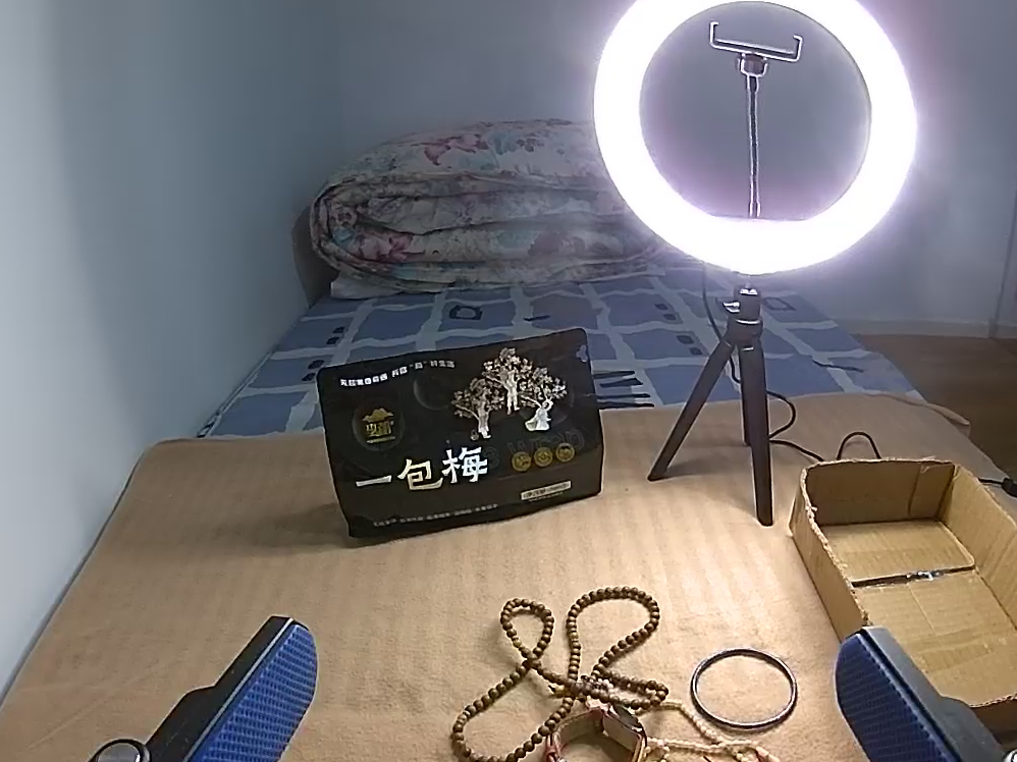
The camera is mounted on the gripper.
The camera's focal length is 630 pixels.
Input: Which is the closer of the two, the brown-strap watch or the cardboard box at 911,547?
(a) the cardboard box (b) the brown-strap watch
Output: (b)
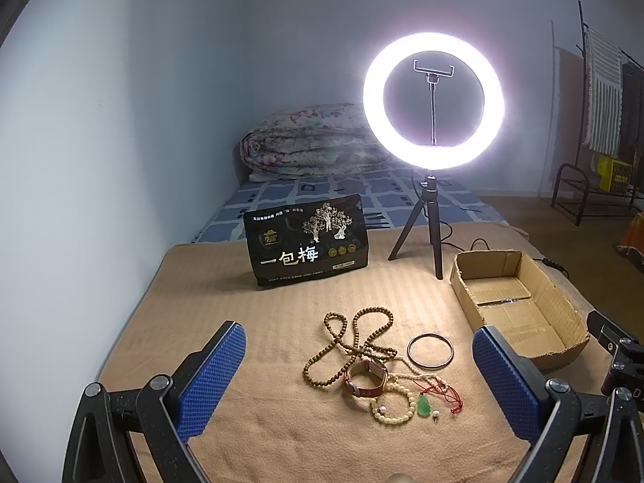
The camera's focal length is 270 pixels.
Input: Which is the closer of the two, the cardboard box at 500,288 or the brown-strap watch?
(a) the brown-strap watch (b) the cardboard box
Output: (a)
